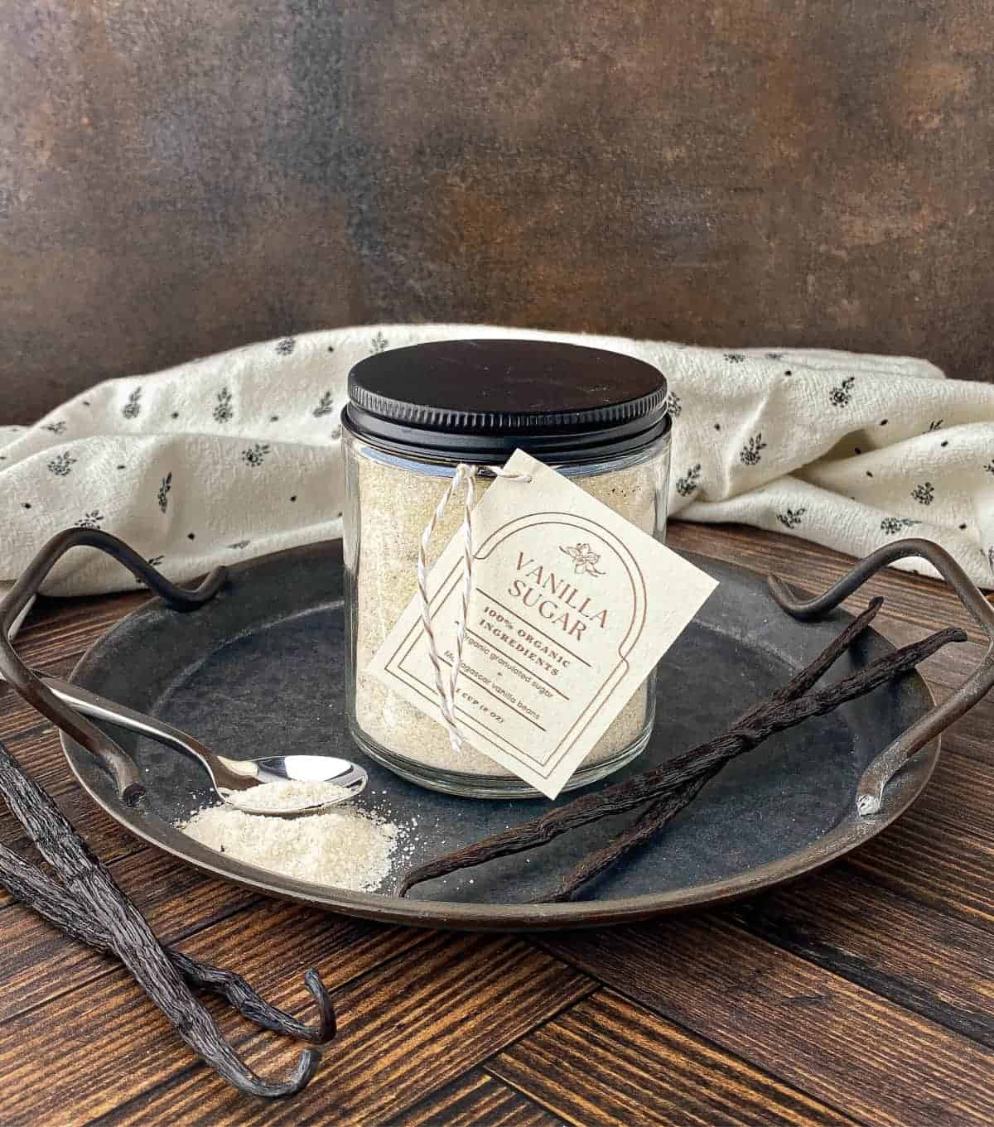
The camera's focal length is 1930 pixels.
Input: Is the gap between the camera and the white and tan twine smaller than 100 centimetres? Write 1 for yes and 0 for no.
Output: 1
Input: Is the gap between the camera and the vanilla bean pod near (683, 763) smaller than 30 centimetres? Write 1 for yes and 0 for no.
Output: 0
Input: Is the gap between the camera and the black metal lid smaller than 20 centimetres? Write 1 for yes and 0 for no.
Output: 0
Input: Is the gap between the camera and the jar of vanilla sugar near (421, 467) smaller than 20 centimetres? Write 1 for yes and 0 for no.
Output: 0
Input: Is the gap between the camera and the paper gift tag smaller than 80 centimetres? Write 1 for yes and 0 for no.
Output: 1
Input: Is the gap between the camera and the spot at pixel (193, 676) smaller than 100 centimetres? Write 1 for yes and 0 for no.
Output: 1
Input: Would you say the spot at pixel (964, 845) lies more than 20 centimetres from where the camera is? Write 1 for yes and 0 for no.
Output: 1
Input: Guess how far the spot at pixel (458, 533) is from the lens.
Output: Around 41.5 centimetres.
